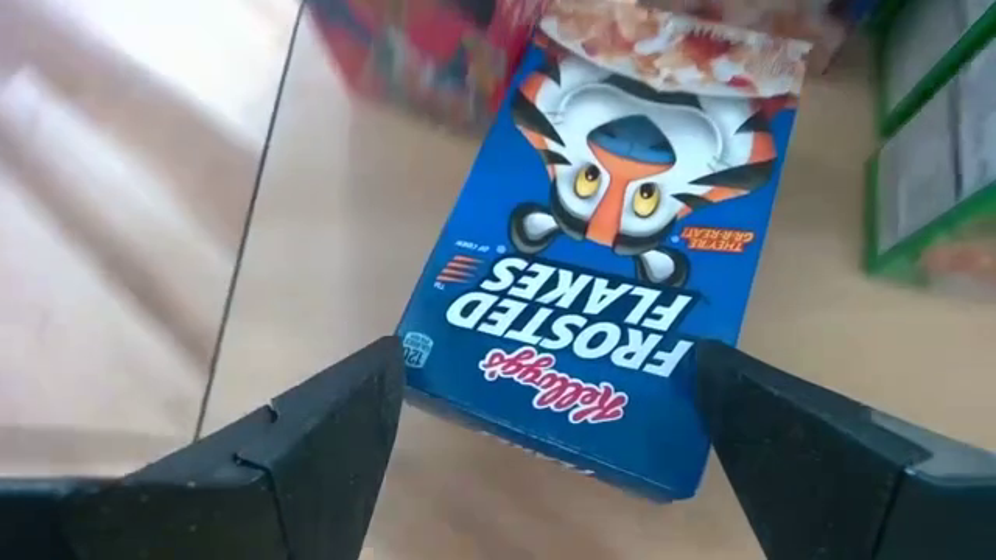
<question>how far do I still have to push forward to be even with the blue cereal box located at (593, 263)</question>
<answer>2.3 centimetres.</answer>
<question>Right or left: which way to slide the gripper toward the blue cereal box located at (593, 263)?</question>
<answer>Right.</answer>
